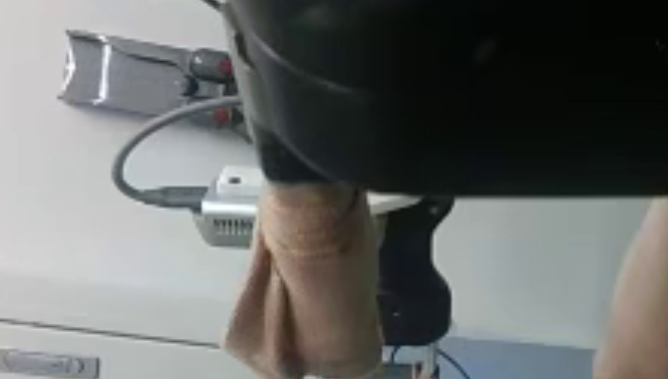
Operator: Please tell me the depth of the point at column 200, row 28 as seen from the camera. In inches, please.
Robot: 51.8
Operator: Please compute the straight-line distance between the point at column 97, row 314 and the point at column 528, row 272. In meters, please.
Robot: 0.601
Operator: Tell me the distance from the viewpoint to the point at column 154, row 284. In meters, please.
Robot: 1.339
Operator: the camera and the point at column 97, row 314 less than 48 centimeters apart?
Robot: nope
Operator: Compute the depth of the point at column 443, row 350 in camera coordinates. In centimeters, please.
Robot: 110.0
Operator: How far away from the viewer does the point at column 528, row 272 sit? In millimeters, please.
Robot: 1331
